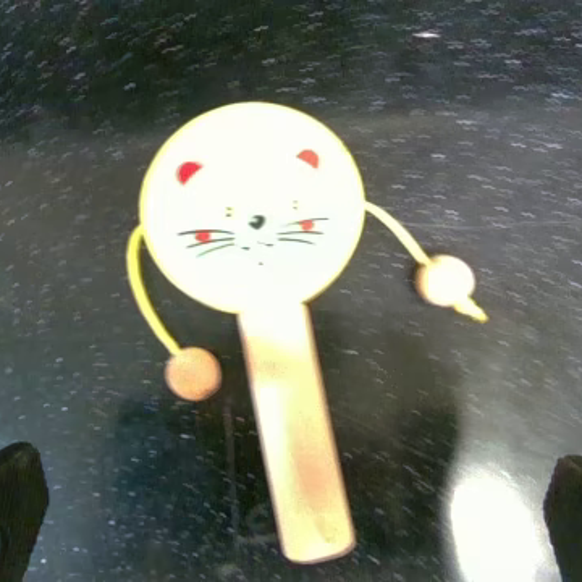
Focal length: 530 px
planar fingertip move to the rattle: left by 0.9 centimetres; up by 3.9 centimetres
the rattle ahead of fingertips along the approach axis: 3.2 centimetres
